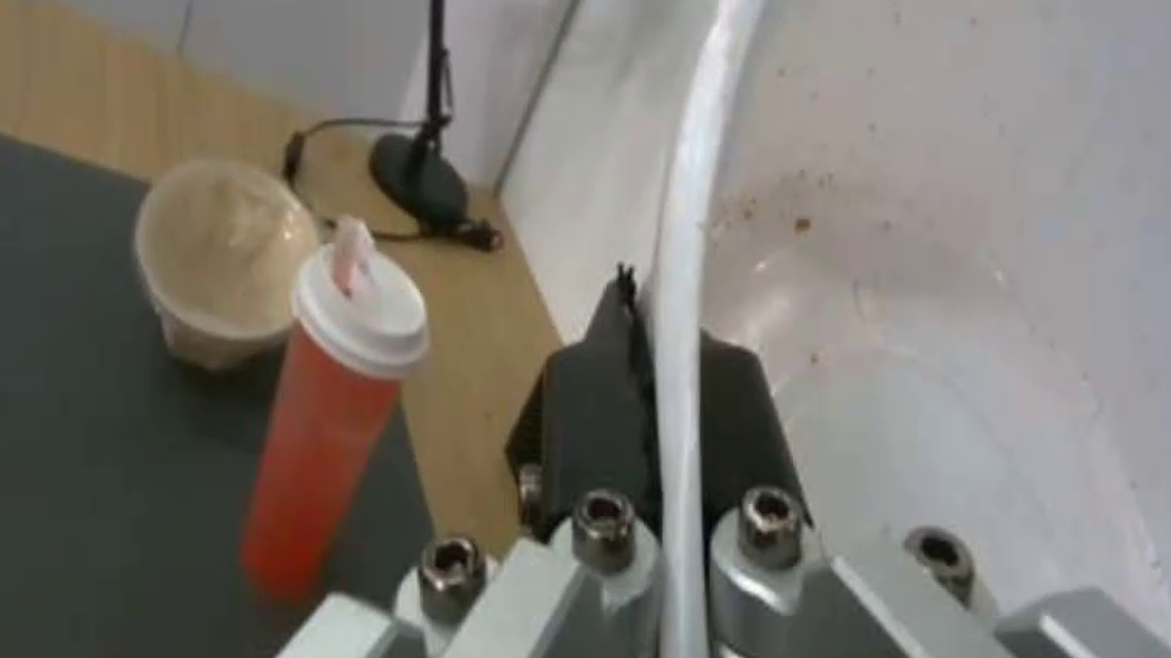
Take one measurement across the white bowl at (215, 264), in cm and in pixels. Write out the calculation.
Real size ~ 18.1 cm
Endpoints: (183, 358), (250, 166)
Size in pixels = sqrt((250 - 183)**2 + (358 - 166)**2) = 203 px
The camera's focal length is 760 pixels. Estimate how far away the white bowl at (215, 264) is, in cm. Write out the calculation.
Depth = focal length * real size / size in pixels = 760 * 18.1 / 203 = 67.8 cm
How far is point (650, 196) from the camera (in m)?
0.93
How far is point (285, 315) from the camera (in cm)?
67.0
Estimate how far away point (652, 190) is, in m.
0.93
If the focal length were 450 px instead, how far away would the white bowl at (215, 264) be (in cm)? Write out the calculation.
Depth = focal length * real size / size in pixels = 450 * 18.1 / 203 = 40.1 cm
